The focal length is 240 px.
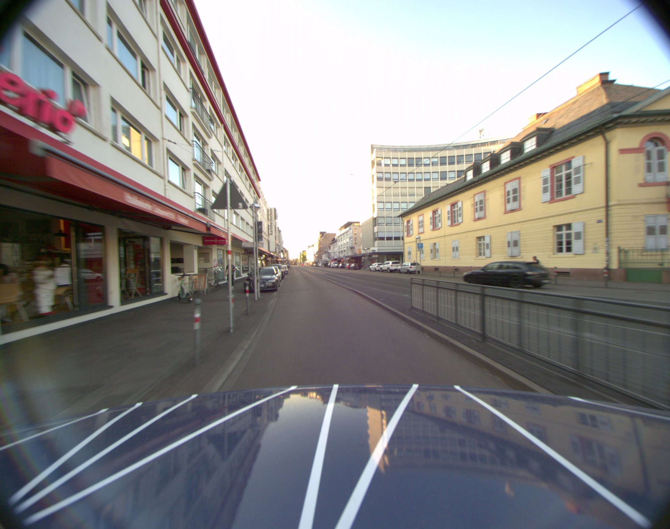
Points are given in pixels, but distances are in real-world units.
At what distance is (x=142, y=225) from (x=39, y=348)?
12.5 ft

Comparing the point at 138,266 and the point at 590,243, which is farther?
the point at 590,243

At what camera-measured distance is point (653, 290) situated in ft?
34.3

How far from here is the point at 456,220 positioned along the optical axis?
1052 inches

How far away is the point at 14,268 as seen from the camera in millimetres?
6123

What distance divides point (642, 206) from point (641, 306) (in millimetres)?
10806

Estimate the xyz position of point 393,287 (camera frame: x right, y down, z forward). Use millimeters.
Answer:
(3475, 1229, 14432)

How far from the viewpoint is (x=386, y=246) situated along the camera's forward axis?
2012 inches

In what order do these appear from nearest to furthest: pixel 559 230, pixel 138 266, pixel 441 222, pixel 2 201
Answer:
pixel 2 201 → pixel 138 266 → pixel 559 230 → pixel 441 222

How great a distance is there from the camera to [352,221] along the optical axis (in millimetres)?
75013

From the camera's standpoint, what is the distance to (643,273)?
40.1ft

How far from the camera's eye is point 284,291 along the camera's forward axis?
1468cm

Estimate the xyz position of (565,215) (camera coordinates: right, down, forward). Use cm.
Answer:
(1510, -340, 1547)

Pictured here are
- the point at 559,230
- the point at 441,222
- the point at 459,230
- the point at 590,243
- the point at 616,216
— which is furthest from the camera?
the point at 441,222

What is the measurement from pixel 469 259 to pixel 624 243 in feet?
36.8

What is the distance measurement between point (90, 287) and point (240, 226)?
18.5 metres

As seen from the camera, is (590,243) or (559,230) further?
(559,230)

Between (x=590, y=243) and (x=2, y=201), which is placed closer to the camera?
(x=2, y=201)

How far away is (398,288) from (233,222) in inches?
636

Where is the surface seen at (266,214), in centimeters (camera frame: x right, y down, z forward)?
(-1462, -1091, 4901)

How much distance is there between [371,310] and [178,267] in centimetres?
1359

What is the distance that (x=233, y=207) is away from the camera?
17.1 feet

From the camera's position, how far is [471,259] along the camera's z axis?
2385cm
